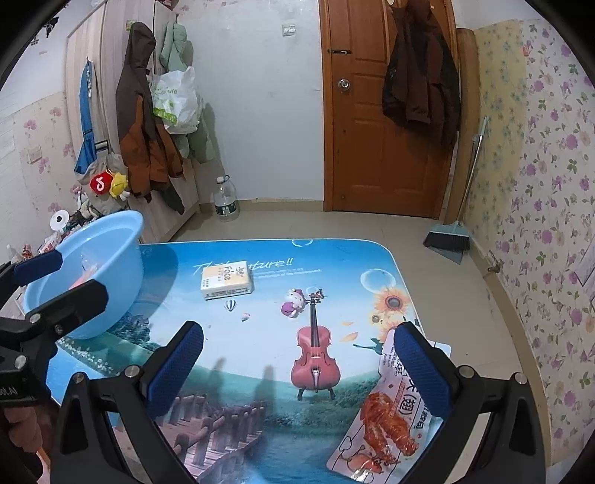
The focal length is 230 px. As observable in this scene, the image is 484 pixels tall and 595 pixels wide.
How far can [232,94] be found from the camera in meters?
1.19

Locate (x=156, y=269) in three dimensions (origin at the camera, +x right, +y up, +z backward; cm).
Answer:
(-24.7, -2.4, -33.9)

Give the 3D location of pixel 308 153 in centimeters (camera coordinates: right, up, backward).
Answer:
(6.7, 68.3, -142.9)

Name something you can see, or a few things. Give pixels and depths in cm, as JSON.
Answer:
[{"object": "bench", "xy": [260, 346], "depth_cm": 22.6}]

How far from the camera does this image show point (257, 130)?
4.439 feet

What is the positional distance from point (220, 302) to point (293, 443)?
0.19m

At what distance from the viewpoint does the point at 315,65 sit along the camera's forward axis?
1.04 m

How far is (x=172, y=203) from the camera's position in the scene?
50.90 inches

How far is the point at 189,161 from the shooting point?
1.47 metres

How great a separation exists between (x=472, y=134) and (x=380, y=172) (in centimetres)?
71.4

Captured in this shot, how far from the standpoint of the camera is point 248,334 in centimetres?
23.9

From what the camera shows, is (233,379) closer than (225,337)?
Yes

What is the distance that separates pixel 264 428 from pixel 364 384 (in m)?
0.10

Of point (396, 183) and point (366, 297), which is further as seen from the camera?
point (396, 183)

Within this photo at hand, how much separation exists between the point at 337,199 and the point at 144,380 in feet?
5.36

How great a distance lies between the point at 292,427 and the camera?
153 mm

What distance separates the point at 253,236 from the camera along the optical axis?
4.727ft

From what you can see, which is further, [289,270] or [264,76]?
[264,76]
